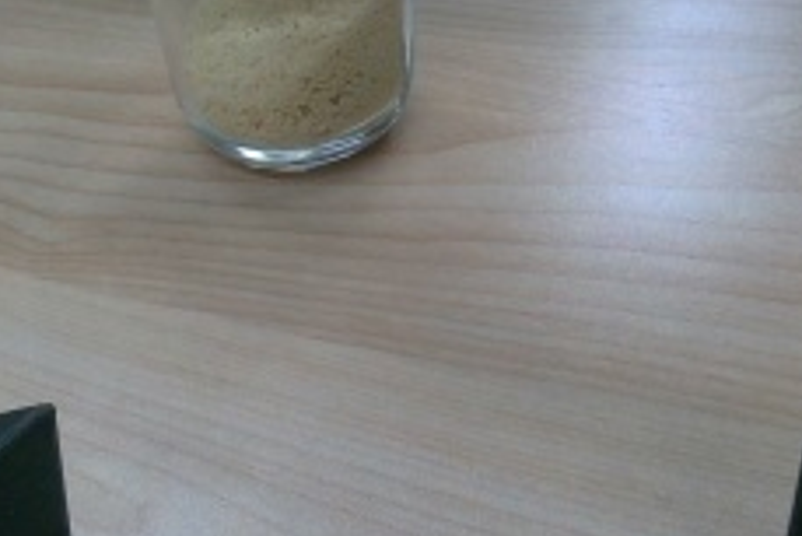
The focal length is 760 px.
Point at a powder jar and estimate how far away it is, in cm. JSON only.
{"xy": [285, 33], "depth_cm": 15.8}
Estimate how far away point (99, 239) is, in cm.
18.0
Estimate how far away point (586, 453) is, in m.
0.138
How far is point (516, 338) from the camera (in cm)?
15.5
